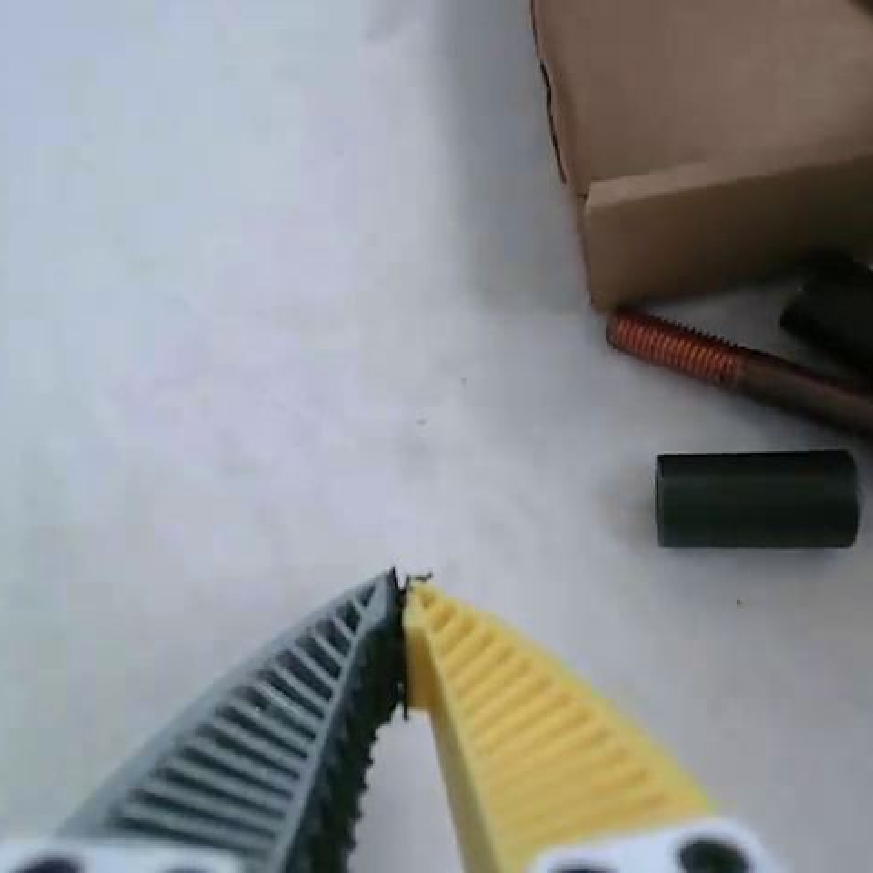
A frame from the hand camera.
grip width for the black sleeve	18 mm
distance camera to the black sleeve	150 mm
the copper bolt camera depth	162 mm
